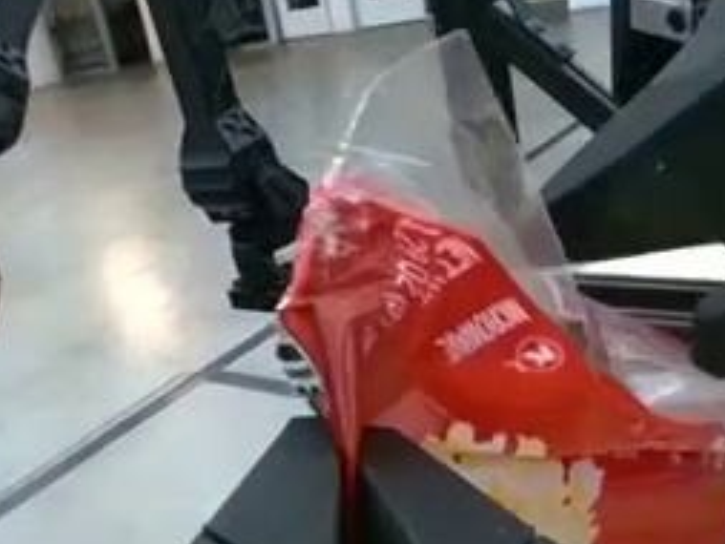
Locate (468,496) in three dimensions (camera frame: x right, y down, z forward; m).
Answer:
(0.009, 0.020, 0.084)

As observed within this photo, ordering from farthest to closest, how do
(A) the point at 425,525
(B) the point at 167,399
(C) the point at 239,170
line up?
(B) the point at 167,399
(C) the point at 239,170
(A) the point at 425,525

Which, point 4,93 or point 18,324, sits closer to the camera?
point 4,93

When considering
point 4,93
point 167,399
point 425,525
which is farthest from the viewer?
point 167,399

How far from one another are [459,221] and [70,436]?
2.424 meters

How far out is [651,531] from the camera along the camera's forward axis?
0.128 meters

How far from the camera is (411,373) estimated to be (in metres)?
0.108

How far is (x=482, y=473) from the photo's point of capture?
11.5 cm

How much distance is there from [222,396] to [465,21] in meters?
1.954

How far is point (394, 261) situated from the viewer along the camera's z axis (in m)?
0.105

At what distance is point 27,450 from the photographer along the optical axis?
233.5 cm

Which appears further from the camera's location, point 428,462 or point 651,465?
point 651,465

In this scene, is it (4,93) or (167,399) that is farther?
(167,399)

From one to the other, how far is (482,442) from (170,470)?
2.102m

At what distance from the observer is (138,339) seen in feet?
9.562

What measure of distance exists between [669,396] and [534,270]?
0.087 ft

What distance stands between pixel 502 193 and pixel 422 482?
1.82 inches

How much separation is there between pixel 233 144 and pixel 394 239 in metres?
0.675

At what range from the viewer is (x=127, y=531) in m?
1.903

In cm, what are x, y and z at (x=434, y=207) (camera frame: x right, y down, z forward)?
(0.8, -0.8, 11.2)

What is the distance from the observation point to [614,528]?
4.93 inches

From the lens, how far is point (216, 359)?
2672 mm

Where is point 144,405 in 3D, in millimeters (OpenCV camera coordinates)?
(-601, 366, 2473)
